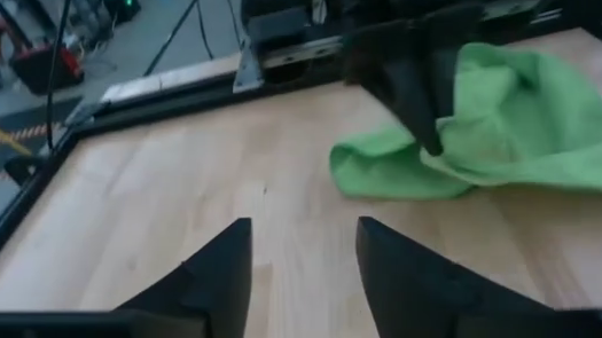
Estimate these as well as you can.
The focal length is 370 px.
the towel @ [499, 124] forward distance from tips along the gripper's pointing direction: 23 centimetres
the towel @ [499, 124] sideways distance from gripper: 19 centimetres to the right
